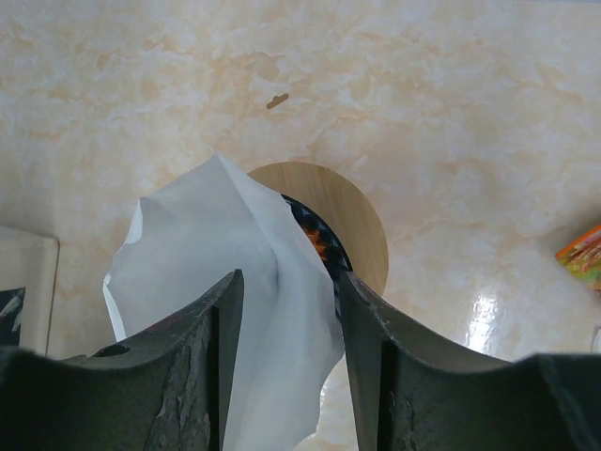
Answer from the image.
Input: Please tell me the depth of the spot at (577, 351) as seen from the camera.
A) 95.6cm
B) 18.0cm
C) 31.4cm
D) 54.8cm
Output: C
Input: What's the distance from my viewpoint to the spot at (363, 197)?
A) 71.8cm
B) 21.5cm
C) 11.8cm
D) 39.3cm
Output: B
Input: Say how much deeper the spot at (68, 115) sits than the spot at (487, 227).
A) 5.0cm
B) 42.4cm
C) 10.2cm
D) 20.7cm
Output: C
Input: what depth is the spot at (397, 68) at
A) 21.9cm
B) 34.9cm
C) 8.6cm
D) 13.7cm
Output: B
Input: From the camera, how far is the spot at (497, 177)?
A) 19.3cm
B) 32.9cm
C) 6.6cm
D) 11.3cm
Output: B
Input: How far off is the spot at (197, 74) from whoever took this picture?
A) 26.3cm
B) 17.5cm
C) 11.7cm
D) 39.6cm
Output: D
